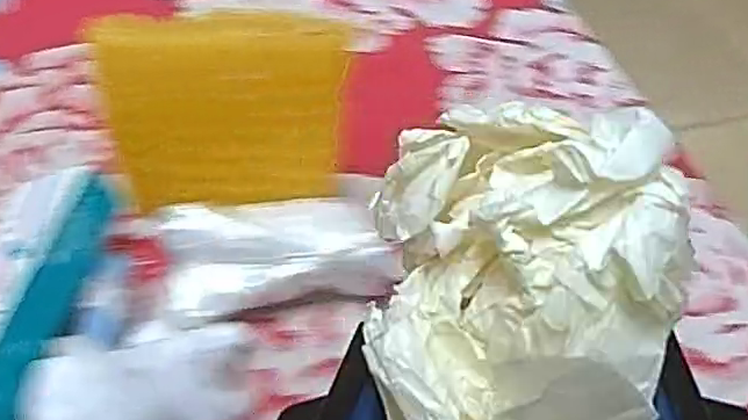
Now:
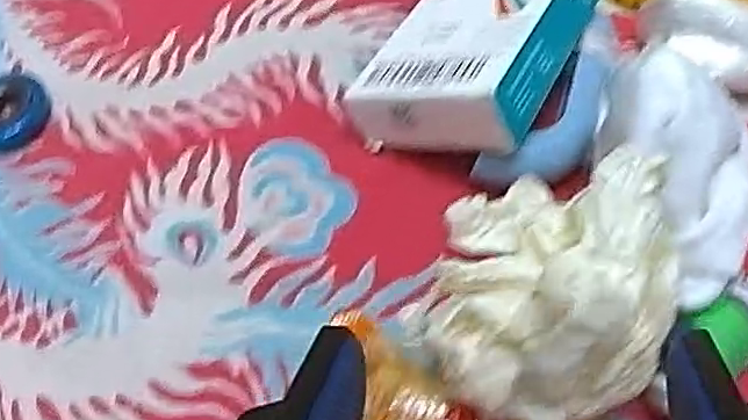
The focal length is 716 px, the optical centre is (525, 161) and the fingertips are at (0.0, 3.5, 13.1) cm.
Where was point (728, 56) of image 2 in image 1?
[234, 278]
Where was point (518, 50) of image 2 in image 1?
out of view
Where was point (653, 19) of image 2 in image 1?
[164, 252]
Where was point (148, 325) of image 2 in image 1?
out of view
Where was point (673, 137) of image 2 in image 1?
out of view
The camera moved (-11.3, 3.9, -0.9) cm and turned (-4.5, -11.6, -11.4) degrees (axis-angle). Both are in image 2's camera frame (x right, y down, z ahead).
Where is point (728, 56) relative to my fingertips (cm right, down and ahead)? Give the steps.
Same point in image 1: (234, 278)
Lens distortion: too large to triangulate
Depth ≈ 22.2 cm
Right of the camera ≈ 6.5 cm
Down from the camera ≈ -3.4 cm
From the fingertips = (right, down, depth) − fingertips = (6.5, -3.4, 22.2) − (0.0, 3.5, 13.1) = (6.5, -6.9, 9.1) cm
Between the fingers? no
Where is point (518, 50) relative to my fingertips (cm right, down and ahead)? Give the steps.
Same point in image 1: out of view, so can't triangulate
Depth ≈ 17.8 cm
Right of the camera = (x − centre x) × depth ÷ focal length = (518 − 525) × 17.8 ÷ 716 = -0.2 cm
Down from the camera = (y − centre y) × depth ÷ focal length = (50 − 161) × 17.8 ÷ 716 = -2.8 cm
From the fingertips = (right, down, depth) − fingertips = (-0.2, -2.8, 17.8) − (0.0, 3.5, 13.1) = (-0.2, -6.3, 4.7) cm
Between the fingers? no
